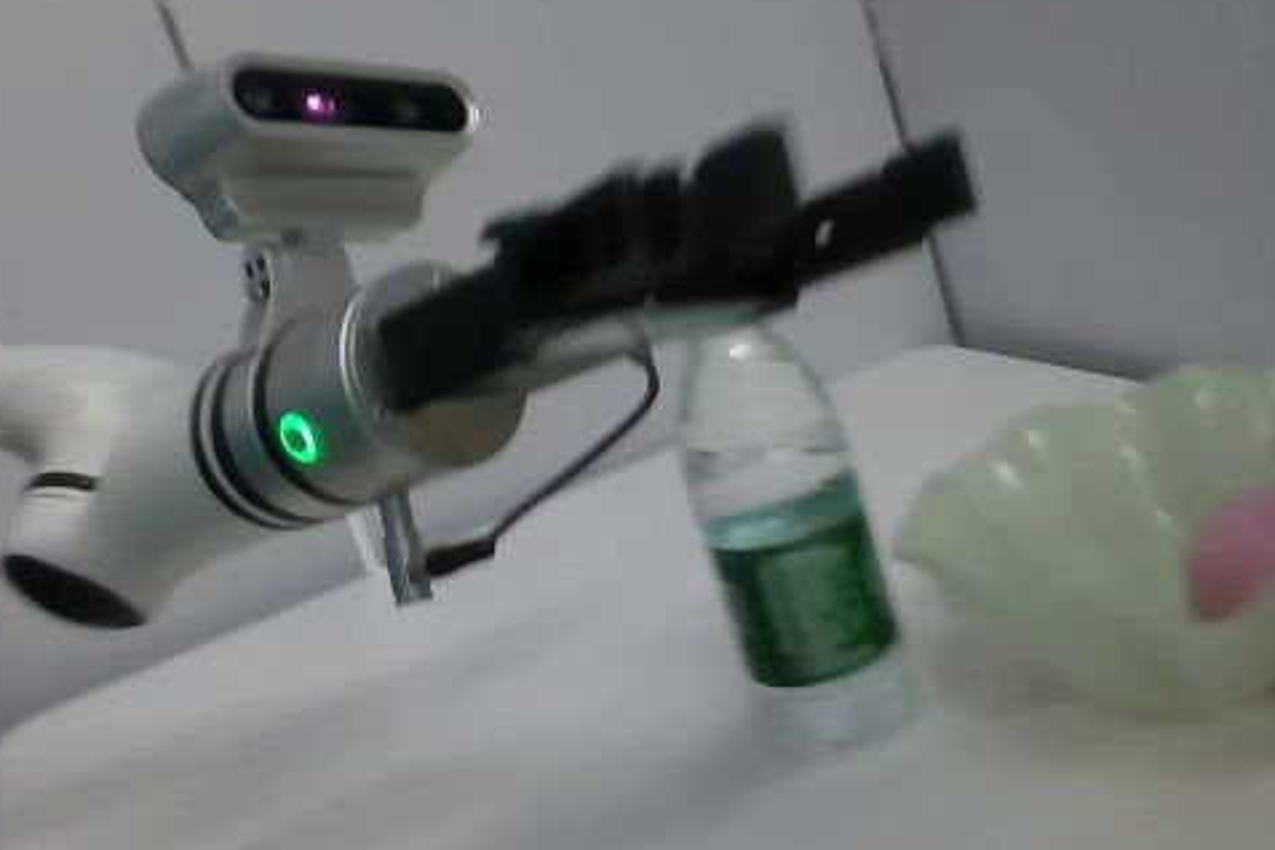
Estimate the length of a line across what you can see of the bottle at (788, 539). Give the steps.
Physical span: about 5.6 cm
Opposite edges: (711, 562), (865, 518)
Span in pixels = sqrt((865 - 711)^2 + (562 - 518)^2) = 160 px
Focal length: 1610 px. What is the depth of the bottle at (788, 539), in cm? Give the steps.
Depth = focal length * physical span / span in pixels = 1610 * 5.6 / 160 = 56.4 cm
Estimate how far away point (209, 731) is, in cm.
76.5
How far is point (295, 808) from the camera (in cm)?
65.8
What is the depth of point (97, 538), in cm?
51.8
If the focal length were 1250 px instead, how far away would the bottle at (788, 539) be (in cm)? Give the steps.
Depth = focal length * physical span / span in pixels = 1250 * 5.6 / 160 = 43.8 cm
